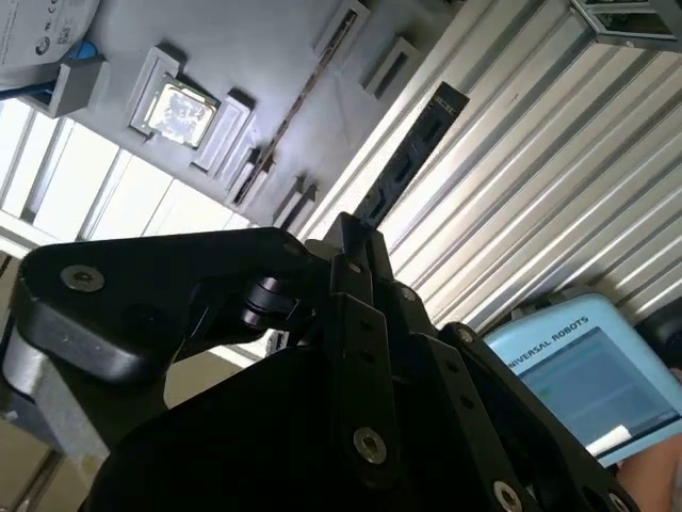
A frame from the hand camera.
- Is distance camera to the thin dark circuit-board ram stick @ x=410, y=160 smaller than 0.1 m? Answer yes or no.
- No.
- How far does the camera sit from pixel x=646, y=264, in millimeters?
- It's about 347 mm away.
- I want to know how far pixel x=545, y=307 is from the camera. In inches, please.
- Roughly 13.4 in.
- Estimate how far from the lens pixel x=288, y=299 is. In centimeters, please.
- Close to 10.5 cm.
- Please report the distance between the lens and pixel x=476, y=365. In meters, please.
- Somewhere near 0.102 m.
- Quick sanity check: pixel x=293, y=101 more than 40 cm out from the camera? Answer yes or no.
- No.
